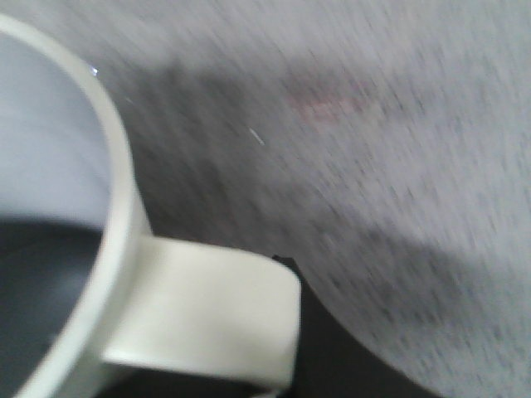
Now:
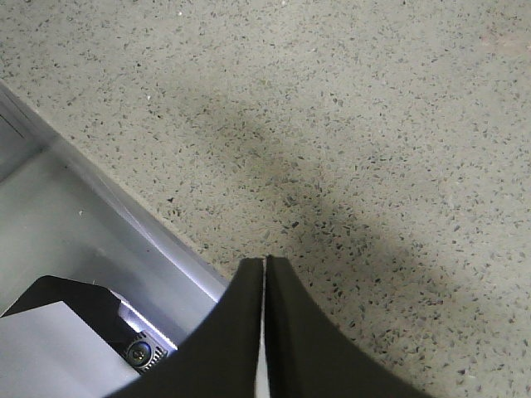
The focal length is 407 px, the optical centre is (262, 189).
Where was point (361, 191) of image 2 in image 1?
out of view
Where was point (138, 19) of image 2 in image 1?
out of view
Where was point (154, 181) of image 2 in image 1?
out of view
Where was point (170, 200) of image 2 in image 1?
out of view
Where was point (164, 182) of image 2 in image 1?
out of view
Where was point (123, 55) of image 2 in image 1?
out of view
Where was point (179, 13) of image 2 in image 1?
out of view
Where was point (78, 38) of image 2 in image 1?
out of view
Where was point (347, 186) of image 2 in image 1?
out of view
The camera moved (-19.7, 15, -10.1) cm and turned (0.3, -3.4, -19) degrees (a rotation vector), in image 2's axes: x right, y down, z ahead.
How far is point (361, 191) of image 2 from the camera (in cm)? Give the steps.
In image 1: out of view, so can't triangulate
Depth ≈ 21.9 cm
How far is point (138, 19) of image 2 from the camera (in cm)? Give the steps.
In image 1: out of view, so can't triangulate
Depth ≈ 26.5 cm
